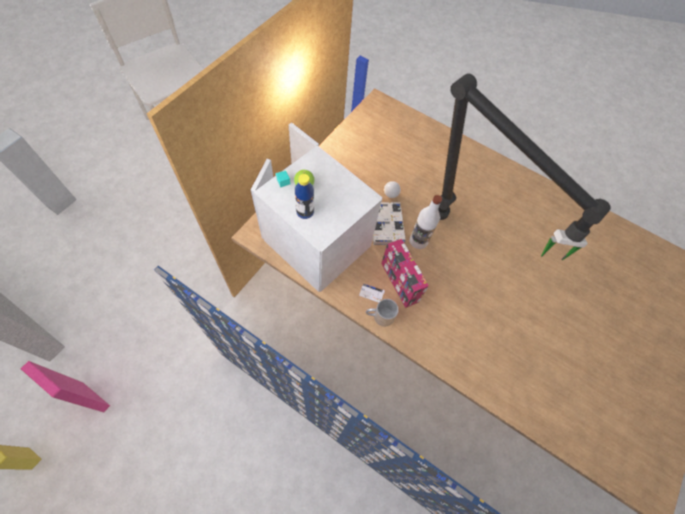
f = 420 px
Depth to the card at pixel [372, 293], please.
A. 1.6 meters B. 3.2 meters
A
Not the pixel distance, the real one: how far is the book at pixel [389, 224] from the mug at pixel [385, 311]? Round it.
0.4 meters
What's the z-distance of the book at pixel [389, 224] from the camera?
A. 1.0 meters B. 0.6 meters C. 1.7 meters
C
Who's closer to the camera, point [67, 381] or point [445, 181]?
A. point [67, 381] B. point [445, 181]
B
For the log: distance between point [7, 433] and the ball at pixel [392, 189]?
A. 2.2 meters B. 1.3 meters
A
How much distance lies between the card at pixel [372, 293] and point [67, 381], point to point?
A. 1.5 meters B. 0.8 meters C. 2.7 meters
A
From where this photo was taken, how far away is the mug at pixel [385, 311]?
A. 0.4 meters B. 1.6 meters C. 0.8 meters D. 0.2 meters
B
